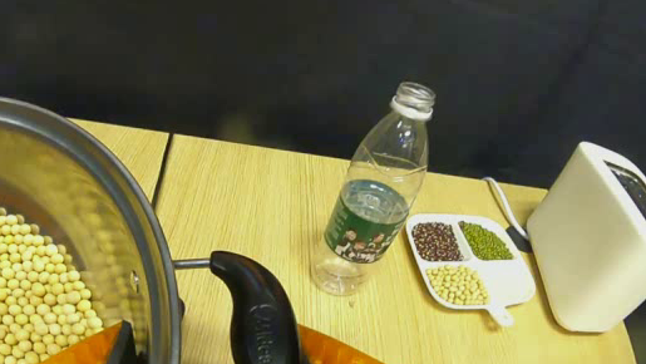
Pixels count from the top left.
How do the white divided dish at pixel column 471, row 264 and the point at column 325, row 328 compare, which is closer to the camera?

The point at column 325, row 328, I think.

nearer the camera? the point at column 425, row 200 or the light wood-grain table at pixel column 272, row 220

The light wood-grain table at pixel column 272, row 220.

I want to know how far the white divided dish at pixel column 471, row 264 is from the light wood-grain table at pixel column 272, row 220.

Looks like 243 mm.

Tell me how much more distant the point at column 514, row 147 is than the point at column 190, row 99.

Estimated 118 mm.

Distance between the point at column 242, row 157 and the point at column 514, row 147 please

It's about 527 mm.

